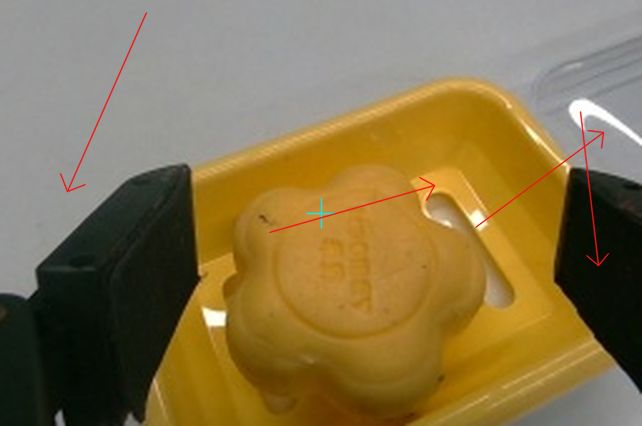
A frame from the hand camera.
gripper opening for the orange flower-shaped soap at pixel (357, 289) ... 5.9 centimeters
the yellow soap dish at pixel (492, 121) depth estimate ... 17.1 centimeters
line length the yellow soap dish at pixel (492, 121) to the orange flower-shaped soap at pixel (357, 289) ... 7.8 centimeters
